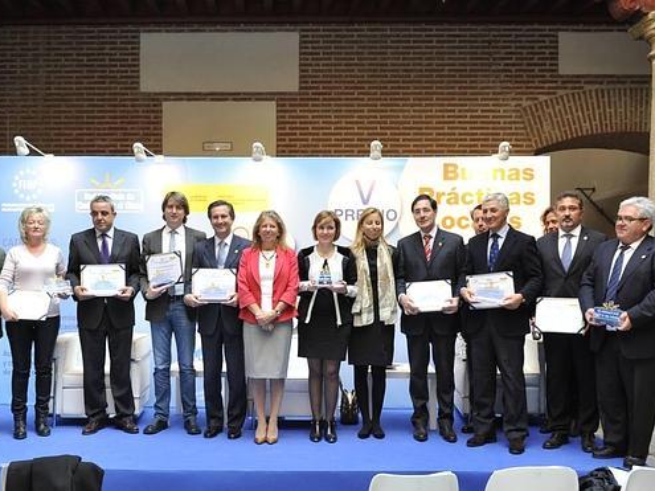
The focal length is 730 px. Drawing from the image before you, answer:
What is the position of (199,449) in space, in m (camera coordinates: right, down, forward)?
(-0.85, 1.34, 4.77)

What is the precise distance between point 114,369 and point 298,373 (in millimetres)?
1376

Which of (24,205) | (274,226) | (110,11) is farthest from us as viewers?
(110,11)

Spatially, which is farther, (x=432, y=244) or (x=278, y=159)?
(x=278, y=159)

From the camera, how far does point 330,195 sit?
695 centimetres

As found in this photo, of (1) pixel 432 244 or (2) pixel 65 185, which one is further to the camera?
(2) pixel 65 185

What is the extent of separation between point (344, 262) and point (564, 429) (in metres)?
1.89

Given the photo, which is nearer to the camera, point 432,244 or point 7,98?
point 432,244

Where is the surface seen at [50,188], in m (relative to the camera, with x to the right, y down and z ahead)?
(-2.61, -0.54, 6.81)

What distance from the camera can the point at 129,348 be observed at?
522 centimetres

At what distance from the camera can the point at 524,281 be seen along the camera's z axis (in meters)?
4.90

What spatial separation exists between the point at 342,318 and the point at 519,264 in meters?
1.23

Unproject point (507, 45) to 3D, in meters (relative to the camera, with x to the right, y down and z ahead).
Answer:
(2.03, -2.25, 8.24)

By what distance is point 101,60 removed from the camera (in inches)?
322

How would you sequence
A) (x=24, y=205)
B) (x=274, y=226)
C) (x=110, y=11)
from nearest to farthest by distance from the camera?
(x=274, y=226), (x=24, y=205), (x=110, y=11)

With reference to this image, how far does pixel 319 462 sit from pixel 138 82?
5.31 metres

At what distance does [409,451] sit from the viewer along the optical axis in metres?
4.76

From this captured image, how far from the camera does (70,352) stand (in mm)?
5593

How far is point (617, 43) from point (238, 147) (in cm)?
443

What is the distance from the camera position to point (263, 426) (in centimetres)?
501

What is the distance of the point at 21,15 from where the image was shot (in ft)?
26.7

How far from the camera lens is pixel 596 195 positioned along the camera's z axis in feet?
40.7

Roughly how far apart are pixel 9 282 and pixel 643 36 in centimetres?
544
